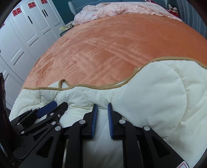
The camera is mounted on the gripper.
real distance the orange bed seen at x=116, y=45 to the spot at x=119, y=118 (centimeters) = 20.9
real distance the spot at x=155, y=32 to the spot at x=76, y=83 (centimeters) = 34.8
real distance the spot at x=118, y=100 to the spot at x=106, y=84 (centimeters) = 5.1
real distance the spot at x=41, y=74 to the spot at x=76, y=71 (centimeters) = 22.6
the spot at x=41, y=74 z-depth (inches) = 11.0
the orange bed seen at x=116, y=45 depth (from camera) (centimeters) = 21.5
